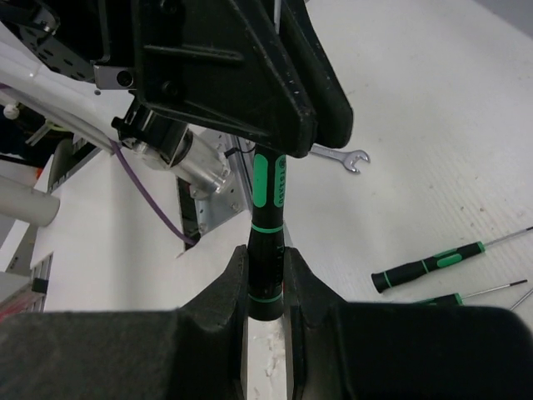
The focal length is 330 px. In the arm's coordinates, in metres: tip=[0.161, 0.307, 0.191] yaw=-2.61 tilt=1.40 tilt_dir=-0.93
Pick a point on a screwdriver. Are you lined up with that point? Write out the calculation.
Screwdriver: at (386, 279)
Where the gripper would land, going straight down: (389, 322)
Gap right in the picture ≈ 0.007 m
Gap up in the picture ≈ 0.035 m
Picture right, in the arm's axes = (cos(yaw), sin(yaw)) = (cos(-2.61), sin(-2.61)) = (-0.862, -0.507)
Picture up, in the arm's axes = (-sin(yaw), cos(yaw)) = (0.507, -0.862)
Move = gap right × picture right + gap up × picture up = 0.007 × (-0.862, -0.507) + 0.035 × (0.507, -0.862) = (0.012, -0.034) m
New position = tip + move = (0.161, 0.307) + (0.012, -0.034) = (0.173, 0.273) m
Distance to move = √(0.012² + (-0.034)²) = 0.036 m
Lined up (within 0.02 m)? 0.036 ≥ 0.02, so no
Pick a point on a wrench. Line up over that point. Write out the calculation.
Wrench: at (348, 158)
Where the gripper would land, going straight down: (389, 322)
Gap right in the picture ≈ -0.012 m
Gap up in the picture ≈ 0.188 m
Picture right, in the arm's axes = (cos(yaw), sin(yaw)) = (cos(-2.61), sin(-2.61)) = (-0.862, -0.507)
Picture up, in the arm's axes = (-sin(yaw), cos(yaw)) = (0.507, -0.862)
Move = gap right × picture right + gap up × picture up = -0.012 × (-0.862, -0.507) + 0.188 × (0.507, -0.862) = (0.106, -0.156) m
New position = tip + move = (0.161, 0.307) + (0.106, -0.156) = (0.267, 0.151) m
Distance to move = √(0.106² + (-0.156)²) = 0.189 m
Lined up to begin with (within 0.02 m)? 0.189 ≥ 0.02, so no
